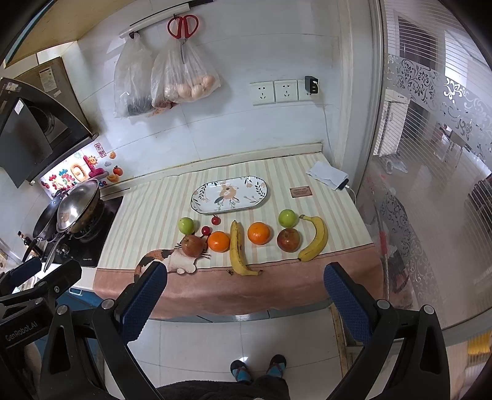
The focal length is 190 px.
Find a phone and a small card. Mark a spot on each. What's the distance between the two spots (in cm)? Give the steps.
Phone: pixel (344, 183), depth ≈ 64.2 cm
Small card: pixel (300, 192), depth ≈ 66.2 cm
Difference across the image ≈ 17.7 cm
Depth difference = 66.2 − 64.2 = 2.0 cm
Straight-line distance = √(difference across the image² + depth difference²) = √(17.7² + 2.0²) = 17.8 cm
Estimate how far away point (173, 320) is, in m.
1.110
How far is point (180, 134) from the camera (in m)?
0.716
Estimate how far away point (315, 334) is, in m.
0.945
